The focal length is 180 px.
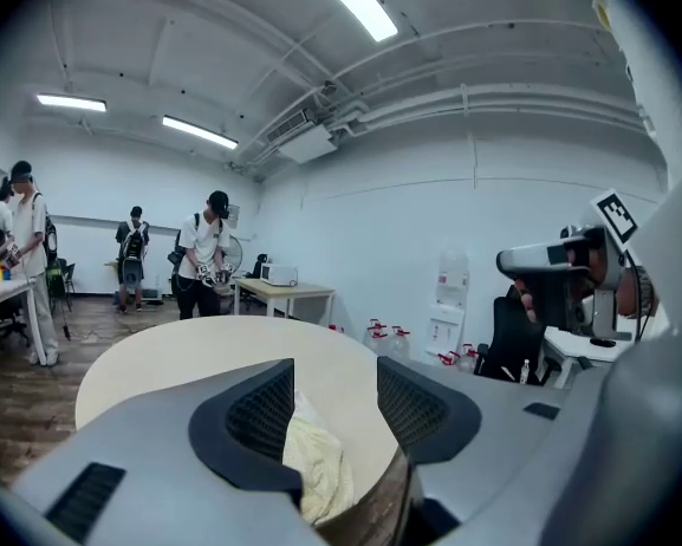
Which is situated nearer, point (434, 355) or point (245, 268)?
point (434, 355)

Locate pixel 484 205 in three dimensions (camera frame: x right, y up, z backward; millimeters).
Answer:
(1583, 749, -1619)

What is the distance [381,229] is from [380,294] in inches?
35.17

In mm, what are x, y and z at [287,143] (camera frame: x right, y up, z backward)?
(-925, 2301, -2689)

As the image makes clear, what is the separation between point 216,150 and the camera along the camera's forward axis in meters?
3.27

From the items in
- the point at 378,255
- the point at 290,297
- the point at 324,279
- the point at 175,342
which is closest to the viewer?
the point at 175,342

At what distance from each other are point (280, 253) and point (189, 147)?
11.494 feet

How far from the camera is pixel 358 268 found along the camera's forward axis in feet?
8.55

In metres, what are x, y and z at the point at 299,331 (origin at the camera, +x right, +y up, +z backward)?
(-0.219, -0.313, -0.912)

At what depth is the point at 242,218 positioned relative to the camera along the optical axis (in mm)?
4631

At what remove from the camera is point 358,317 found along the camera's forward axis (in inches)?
100.26

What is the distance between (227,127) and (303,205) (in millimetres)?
2353

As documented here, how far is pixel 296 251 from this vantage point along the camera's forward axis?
11.660 feet

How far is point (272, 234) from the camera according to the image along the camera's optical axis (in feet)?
13.83

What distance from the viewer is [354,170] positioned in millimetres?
2771

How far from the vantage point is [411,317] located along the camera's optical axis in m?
2.07

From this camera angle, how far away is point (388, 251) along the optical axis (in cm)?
233.2

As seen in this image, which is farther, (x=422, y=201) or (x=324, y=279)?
(x=324, y=279)

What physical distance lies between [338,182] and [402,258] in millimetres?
1799

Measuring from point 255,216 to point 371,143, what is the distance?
390.1 centimetres

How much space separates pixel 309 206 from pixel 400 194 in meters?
1.85

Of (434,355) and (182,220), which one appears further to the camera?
(182,220)

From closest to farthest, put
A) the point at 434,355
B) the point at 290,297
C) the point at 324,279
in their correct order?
1. the point at 434,355
2. the point at 290,297
3. the point at 324,279
